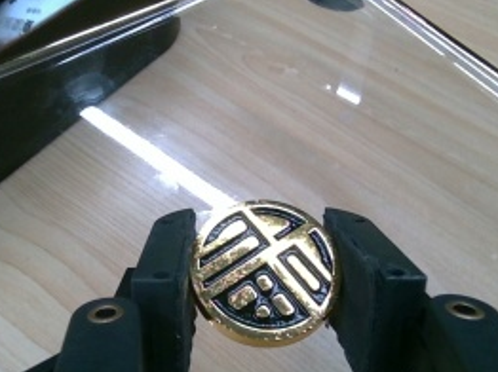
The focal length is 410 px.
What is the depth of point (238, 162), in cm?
22.4
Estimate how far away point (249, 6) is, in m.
0.290
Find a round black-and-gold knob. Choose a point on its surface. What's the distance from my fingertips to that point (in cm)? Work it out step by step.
Where the fingertips would meet: at (256, 236), depth: about 11.2 cm
Round black-and-gold knob: at (265, 272), depth: about 8.7 cm
Forward = object depth - fingertip depth = 8.7 - 11.2 = -2.5 cm
Right of the fingertips: about 0.0 cm
Down from the fingertips: about 0.6 cm
Distance = sqrt(forward^2 + right^2 + down^2) = sqrt((-2.5)^2 + 0.0^2 + 0.6^2) = 2.6 cm
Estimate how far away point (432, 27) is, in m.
0.286
